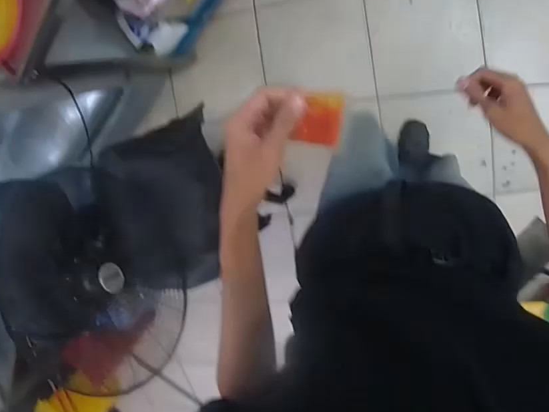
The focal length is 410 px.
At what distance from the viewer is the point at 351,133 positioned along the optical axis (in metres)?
0.89

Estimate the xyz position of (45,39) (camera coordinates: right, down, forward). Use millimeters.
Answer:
(-527, -350, 755)

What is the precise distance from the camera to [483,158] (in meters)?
1.34

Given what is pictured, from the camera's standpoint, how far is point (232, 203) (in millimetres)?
414

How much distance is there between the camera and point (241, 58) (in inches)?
58.34

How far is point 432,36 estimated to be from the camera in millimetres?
1271

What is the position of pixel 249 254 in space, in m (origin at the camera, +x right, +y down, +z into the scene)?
(-0.027, 0.051, 0.431)

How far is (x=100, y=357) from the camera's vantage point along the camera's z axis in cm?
195.1

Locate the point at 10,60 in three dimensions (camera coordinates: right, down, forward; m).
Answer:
(-0.618, -0.309, 0.750)

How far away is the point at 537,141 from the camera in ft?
1.29

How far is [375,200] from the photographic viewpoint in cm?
48.6

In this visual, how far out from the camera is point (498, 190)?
1381mm
